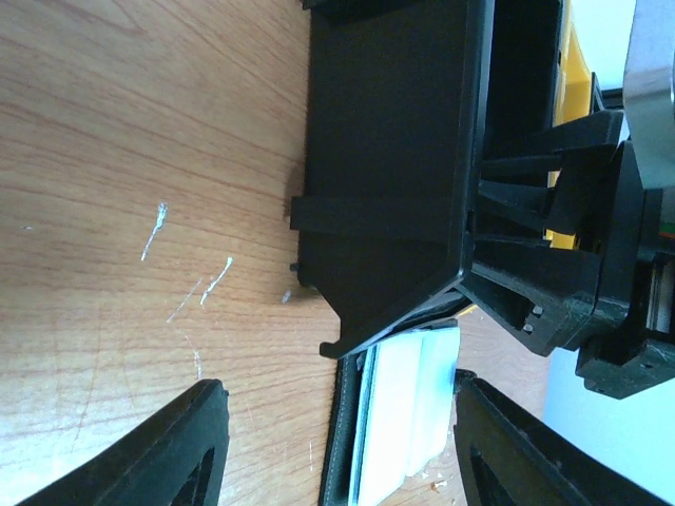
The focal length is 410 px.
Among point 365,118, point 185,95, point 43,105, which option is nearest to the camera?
point 43,105

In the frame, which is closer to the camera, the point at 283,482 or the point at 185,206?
the point at 185,206

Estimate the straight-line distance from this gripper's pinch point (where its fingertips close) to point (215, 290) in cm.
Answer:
7.5

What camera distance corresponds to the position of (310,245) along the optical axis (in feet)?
0.584

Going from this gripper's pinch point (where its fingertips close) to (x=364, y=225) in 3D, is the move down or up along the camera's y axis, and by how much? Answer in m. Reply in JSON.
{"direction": "up", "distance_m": 0.046}

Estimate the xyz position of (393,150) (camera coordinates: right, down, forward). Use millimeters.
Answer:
(21, -37, 147)

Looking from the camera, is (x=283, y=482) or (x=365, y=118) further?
(x=283, y=482)

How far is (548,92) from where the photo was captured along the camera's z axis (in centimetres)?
21.1

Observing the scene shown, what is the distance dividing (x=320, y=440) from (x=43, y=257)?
0.155 m

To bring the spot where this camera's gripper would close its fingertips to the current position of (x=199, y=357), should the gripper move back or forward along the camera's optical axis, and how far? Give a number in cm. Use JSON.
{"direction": "forward", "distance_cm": 5.3}

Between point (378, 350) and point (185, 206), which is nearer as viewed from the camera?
point (185, 206)

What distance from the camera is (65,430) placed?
0.115m

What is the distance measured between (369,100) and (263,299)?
89 mm

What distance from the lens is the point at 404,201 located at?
14.2 cm

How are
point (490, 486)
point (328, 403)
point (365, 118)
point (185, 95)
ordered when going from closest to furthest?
1. point (490, 486)
2. point (185, 95)
3. point (365, 118)
4. point (328, 403)

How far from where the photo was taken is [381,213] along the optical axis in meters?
0.148

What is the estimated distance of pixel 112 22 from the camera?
0.377ft

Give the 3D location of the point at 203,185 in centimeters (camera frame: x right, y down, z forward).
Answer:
(-4.5, -2.4, 14.3)

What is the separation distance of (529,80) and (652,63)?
0.449 ft

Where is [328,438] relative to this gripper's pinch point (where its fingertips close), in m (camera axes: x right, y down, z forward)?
(-0.004, 0.061, 0.120)

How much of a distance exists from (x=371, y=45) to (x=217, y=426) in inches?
5.43

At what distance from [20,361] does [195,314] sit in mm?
52

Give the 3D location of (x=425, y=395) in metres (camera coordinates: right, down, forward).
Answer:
(0.063, 0.097, 0.283)

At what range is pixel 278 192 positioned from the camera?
172mm

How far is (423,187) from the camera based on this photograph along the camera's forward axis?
5.49 inches

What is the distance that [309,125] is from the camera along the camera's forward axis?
0.179 m

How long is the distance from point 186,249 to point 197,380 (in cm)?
4.8
